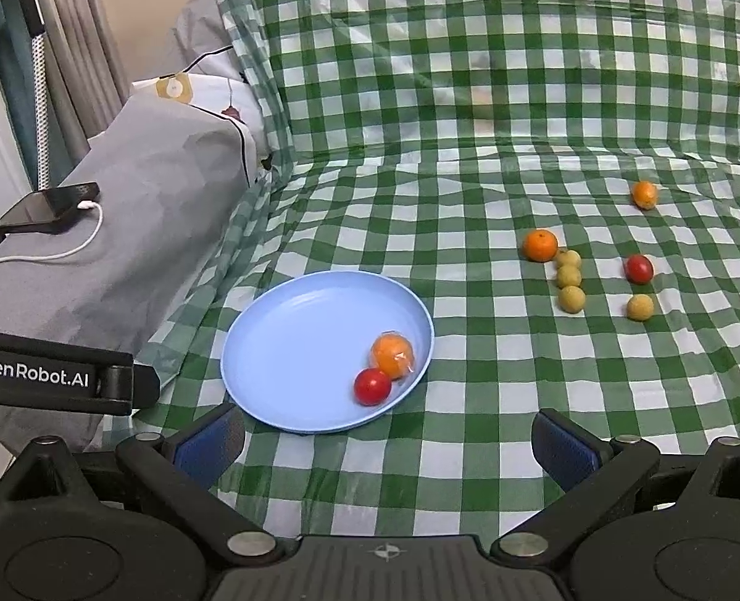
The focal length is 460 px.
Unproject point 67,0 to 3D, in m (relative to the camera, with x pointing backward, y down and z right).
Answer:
(-0.715, -0.678, -0.697)

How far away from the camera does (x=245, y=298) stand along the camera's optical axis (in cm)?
49.3

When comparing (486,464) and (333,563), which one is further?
(486,464)

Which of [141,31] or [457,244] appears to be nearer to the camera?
[457,244]

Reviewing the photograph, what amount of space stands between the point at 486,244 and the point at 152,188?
40.2 centimetres

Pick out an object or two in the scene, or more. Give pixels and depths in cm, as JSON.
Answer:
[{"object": "red tomato", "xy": [373, 385], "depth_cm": 37.6}, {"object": "green-and-white checked cloth", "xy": [516, 74], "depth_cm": 64.7}, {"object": "wrapped orange fruit", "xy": [391, 355], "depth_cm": 38.8}, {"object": "light blue plate", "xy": [294, 345], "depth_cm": 44.7}]

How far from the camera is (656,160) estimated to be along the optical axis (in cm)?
58.7

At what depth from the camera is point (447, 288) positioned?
490 millimetres

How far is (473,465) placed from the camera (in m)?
0.33

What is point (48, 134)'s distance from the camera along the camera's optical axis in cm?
68.1

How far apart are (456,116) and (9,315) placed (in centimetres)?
67.8

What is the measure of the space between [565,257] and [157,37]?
1030 millimetres

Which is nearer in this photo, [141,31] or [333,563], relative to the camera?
[333,563]

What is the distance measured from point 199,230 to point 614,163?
59.7 centimetres

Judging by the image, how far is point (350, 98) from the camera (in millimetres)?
712

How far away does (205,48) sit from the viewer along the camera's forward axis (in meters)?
0.68

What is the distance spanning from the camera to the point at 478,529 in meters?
0.29

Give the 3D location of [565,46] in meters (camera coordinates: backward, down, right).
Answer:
(-0.605, -0.403, 0.304)
